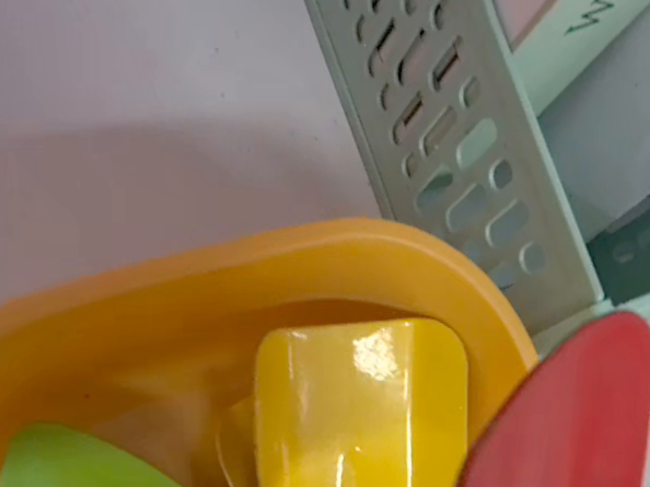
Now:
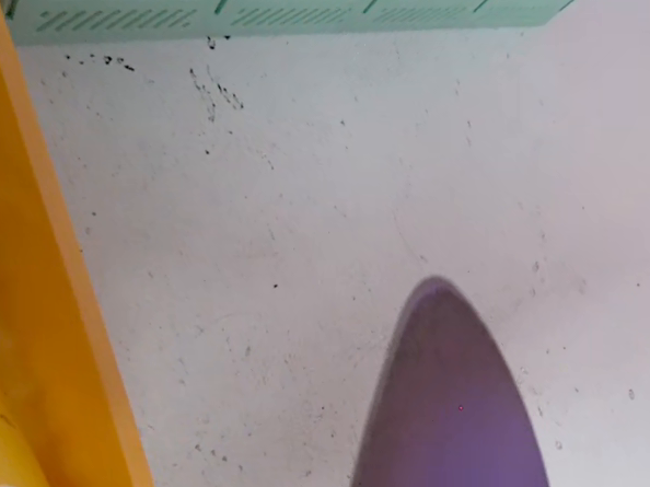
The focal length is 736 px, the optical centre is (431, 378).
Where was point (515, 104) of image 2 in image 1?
out of view
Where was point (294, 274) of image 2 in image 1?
out of view
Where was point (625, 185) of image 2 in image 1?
out of view
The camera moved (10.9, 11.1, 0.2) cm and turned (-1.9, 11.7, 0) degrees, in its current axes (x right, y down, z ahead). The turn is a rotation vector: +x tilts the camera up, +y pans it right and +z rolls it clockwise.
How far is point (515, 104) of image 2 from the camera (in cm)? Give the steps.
In image 1: out of view, so can't triangulate
Estimated depth ≈ 44.3 cm
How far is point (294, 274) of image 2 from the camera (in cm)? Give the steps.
In image 1: out of view, so can't triangulate
Estimated depth ≈ 32.5 cm
